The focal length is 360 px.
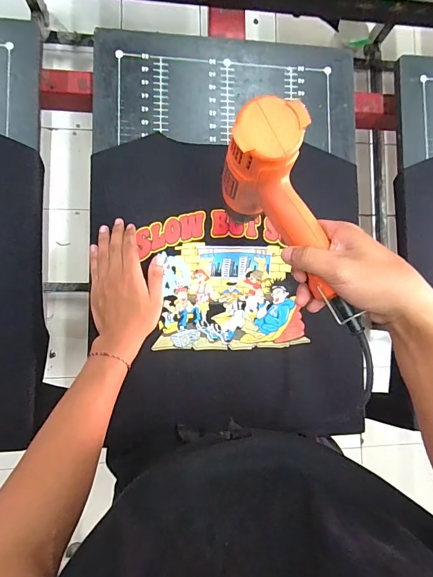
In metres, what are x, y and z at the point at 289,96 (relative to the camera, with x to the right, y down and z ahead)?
(0.114, -0.300, 0.567)

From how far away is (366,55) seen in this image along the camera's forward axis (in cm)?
156.1

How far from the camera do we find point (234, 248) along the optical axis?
538mm

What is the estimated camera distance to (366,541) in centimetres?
25.5

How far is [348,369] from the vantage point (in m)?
0.547

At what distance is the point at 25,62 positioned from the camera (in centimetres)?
51.0

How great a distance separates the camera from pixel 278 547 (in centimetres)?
25.1

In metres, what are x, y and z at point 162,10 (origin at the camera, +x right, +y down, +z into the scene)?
(-0.215, -1.106, 1.445)

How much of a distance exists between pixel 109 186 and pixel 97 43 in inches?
8.39

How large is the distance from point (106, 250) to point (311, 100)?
15.57 inches

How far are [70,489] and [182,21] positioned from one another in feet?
5.580

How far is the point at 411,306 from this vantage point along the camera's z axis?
0.930 ft

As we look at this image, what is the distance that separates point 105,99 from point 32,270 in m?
0.267

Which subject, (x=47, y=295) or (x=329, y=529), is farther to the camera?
(x=47, y=295)

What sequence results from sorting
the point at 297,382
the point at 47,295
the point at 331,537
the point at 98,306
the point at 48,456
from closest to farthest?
1. the point at 331,537
2. the point at 48,456
3. the point at 98,306
4. the point at 297,382
5. the point at 47,295

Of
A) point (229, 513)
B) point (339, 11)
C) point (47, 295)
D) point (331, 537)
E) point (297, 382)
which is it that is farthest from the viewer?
point (47, 295)

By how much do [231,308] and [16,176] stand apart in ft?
1.151

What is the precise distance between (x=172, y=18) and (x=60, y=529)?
1.738 m

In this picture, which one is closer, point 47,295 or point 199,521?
point 199,521

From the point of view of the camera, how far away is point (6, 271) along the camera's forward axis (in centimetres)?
49.8

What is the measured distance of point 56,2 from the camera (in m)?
1.357

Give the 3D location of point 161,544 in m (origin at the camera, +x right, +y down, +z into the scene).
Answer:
(-0.038, 0.176, 0.250)

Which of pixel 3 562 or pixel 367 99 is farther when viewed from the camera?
pixel 367 99
